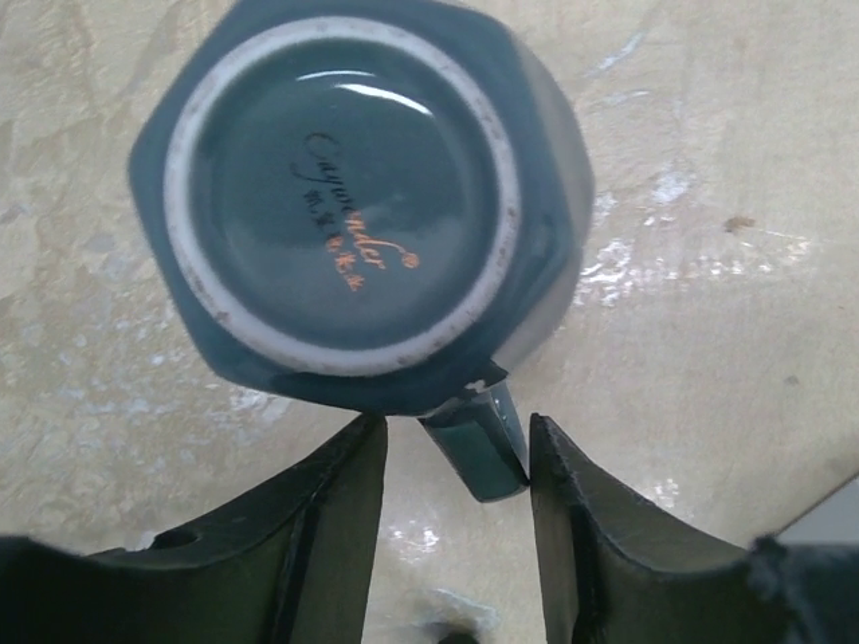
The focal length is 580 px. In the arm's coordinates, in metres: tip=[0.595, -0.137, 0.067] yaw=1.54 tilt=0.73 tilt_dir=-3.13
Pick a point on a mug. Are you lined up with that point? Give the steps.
Mug: at (359, 168)
Going straight down, the gripper lands at: (467, 383)
Gap right in the picture ≈ -0.009 m
Gap up in the picture ≈ 0.053 m
Picture right, in the arm's axes = (cos(yaw), sin(yaw)) = (cos(1.54), sin(1.54)) = (0.031, 1.000)
Picture up, in the arm's axes = (-sin(yaw), cos(yaw)) = (-1.000, 0.031)
Move = gap right * picture right + gap up * picture up = -0.009 * (0.031, 1.000) + 0.053 * (-1.000, 0.031) = (-0.053, -0.007) m
Target = tip + move = (0.595, -0.137) + (-0.053, -0.007) = (0.542, -0.144) m
Length of the move = sqrt((-0.053)^2 + (-0.007)^2) = 0.053 m
Lined up (within 0.02 m)? 0.053 >= 0.02, so no
